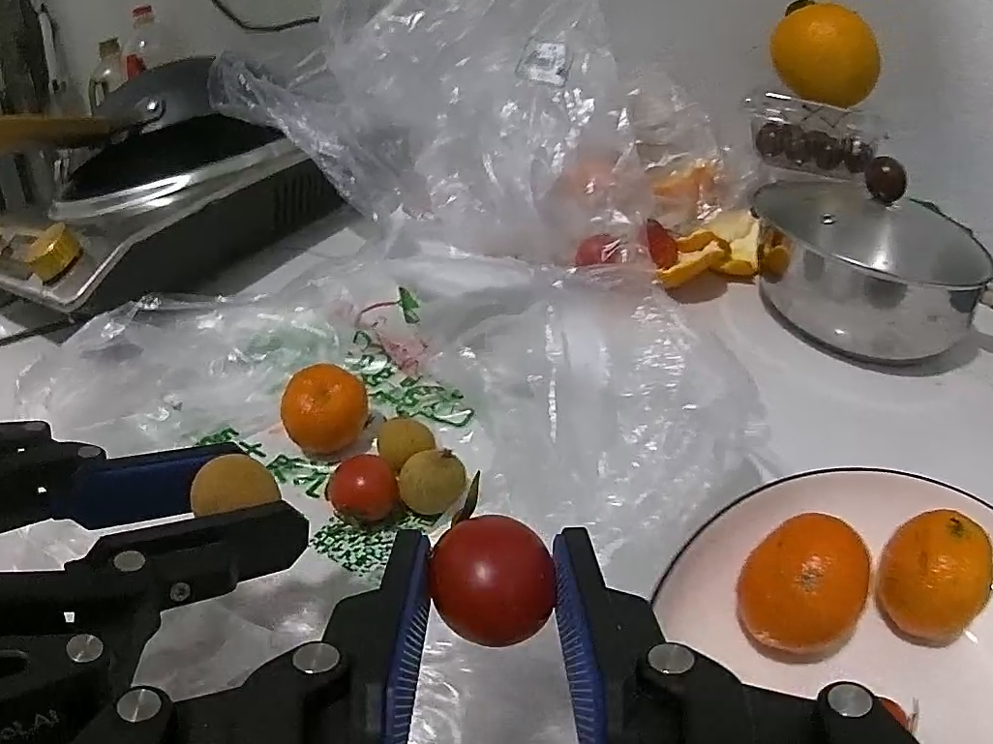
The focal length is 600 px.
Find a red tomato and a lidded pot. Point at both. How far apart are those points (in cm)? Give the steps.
Red tomato: at (492, 580), depth ≈ 10.7 cm
Lidded pot: at (877, 289), depth ≈ 26.4 cm
Gap across the image ≈ 22.3 cm
Depth gap = 26.4 − 10.7 = 15.7 cm
Distance = √(gap across the image² + depth gap²) = √(22.3² + 15.7²) = 27.3 cm
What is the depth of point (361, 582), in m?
0.209
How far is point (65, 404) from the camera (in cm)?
24.3
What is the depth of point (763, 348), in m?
0.316
